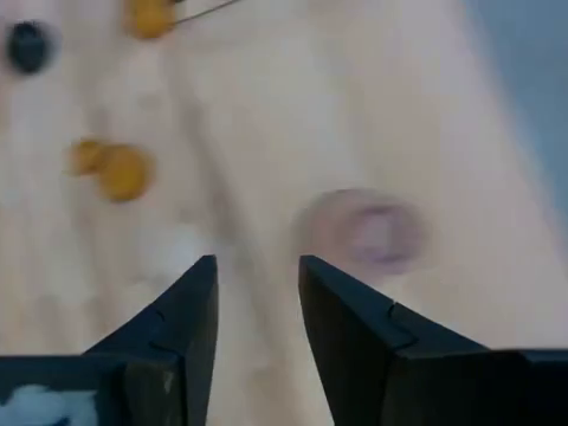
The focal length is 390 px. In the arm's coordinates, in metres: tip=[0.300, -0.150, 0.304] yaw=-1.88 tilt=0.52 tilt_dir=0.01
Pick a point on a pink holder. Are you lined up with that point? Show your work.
Pink holder: pixel (373, 227)
Spot straight below the gripper: (291, 266)
Gap right in the image ≈ 0.086 m
Gap up in the image ≈ 0.040 m
Image right, in the arm's axes = (cos(yaw), sin(yaw)) = (cos(-1.88), sin(-1.88)) = (-0.304, -0.953)
Image up, in the arm's axes = (-sin(yaw), cos(yaw)) = (0.953, -0.304)
Move = gap right × image right + gap up × image up = 0.086 × (-0.304, -0.953) + 0.040 × (0.953, -0.304) = (0.012, -0.094) m
New position = tip + move = (0.300, -0.150) + (0.012, -0.094) = (0.312, -0.244) m
Length of the move = √(0.012² + (-0.094)²) = 0.095 m
Lined up (within 0.02 m)? 0.095 ≥ 0.02, so no
